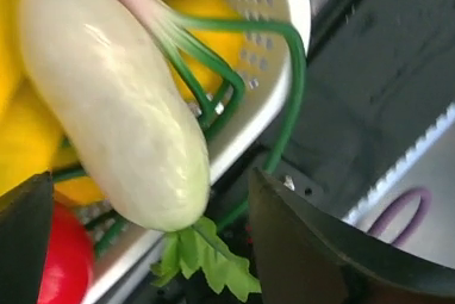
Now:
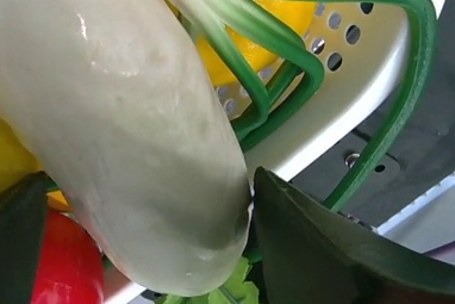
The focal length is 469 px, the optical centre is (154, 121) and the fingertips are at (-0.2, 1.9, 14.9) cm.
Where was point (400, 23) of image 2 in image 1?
[286, 49]
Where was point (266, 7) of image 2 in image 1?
[201, 40]
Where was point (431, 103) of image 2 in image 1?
[340, 136]
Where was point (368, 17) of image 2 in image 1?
[269, 51]
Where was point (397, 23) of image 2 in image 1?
[284, 50]
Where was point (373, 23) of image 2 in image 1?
[272, 54]
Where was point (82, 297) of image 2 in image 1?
[76, 269]
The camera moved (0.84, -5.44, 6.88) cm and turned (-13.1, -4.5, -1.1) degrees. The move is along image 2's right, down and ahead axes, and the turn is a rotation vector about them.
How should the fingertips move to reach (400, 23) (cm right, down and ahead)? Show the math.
Same point in image 1: (286, 49)
Lens distortion: small
Corrected for the turn = (286, 49) rotated by (13.1, 4.5, 1.1) degrees = (340, -67)
Disparity in y = -67 - 23 = -90 px
Pixels from centre = -67 - 121 = -188 px
Depth = (focal length * move down - pixels from centre * move ahead) / disparity = (469 * (-5.44) - (-188) * 6.88) / (-90) = (-2551.36 - (-1293.44)) / (-90) = -1257.92 / (-90) = 14.0 cm
Right of the camera = (x - centre x) * depth / focal length = (400 - 154) * 14.0 / 469 = 7.3 cm
Down from the camera = (y - centre y) * depth / focal length = (23 - 121) * 14.0 / 469 = -2.9 cm
From the fingertips = (right, down, depth) - fingertips = (7.3, -2.9, 14.0) - (-0.2, 1.9, 14.9) = (7.5, -4.8, -0.9) cm
Between the fingers? no
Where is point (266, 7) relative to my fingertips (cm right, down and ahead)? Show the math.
Same point in image 1: (201, 40)
Lens distortion: small
Corrected for the turn = (201, 40) rotated by (13.1, 4.5, 1.1) degrees = (246, -77)
Disparity in y = -77 - 7 = -84 px
Pixels from centre = -77 - 121 = -198 px
Depth = (focal length * move down - pixels from centre * move ahead) / disparity = (469 * (-5.44) - (-198) * 6.88) / (-84) = (-2551.36 - (-1362.24)) / (-84) = -1189.12 / (-84) = 14.2 cm
Right of the camera = (x - centre x) * depth / focal length = (266 - 154) * 14.2 / 469 = 3.4 cm
Down from the camera = (y - centre y) * depth / focal length = (7 - 121) * 14.2 / 469 = -3.5 cm
From the fingertips = (right, down, depth) - fingertips = (3.4, -3.5, 14.2) - (-0.2, 1.9, 14.9) = (3.6, -5.4, -0.7) cm
Between the fingers? no
